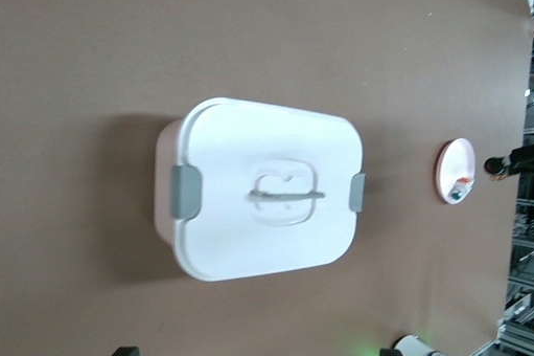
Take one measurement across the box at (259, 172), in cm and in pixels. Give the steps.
Physical size ≈ 23.8 cm
Edges: (259, 103), (259, 274)
Size in pixels = 274 - 103 = 171 px
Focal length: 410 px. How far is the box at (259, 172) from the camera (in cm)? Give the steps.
Depth = focal length * physical size / size in pixels = 410 * 23.8 / 171 = 57.1 cm
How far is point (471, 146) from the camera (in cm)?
116.0
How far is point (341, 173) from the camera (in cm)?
64.9
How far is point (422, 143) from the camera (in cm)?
103.3
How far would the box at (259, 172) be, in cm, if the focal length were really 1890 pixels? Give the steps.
Depth = focal length * physical size / size in pixels = 1890 * 23.8 / 171 = 263.1 cm
